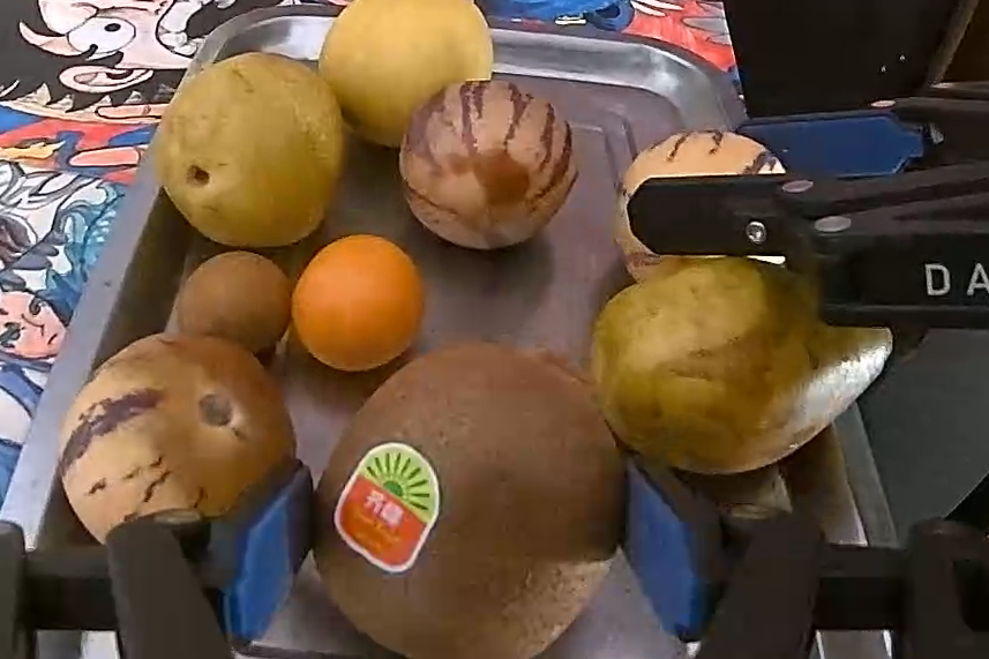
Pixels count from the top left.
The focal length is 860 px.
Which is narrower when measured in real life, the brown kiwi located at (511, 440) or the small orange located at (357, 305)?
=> The small orange
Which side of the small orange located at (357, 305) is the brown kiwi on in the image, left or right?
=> Right
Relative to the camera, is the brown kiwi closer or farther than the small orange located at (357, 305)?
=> Closer
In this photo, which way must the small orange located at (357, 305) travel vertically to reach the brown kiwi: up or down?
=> Down
